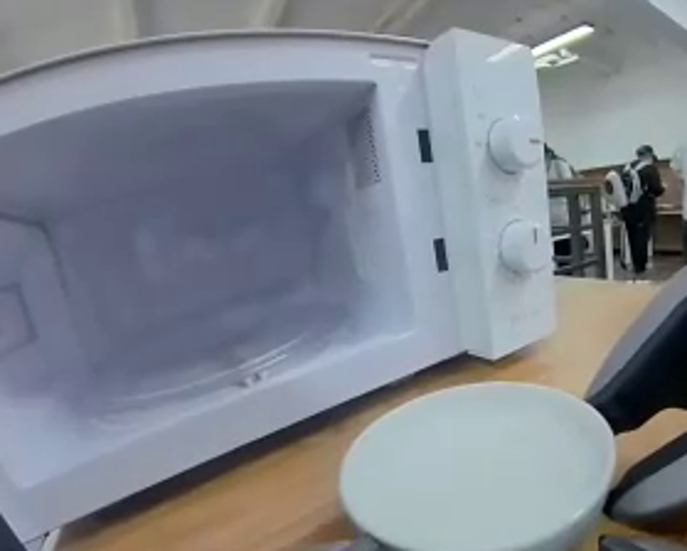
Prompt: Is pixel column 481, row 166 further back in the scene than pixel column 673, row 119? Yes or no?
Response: No

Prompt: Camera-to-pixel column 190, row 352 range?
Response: 0.357m

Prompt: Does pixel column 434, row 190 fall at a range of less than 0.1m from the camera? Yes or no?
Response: No

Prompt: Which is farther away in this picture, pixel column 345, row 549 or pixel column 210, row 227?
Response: Pixel column 210, row 227

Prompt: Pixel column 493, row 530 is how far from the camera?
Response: 0.075m

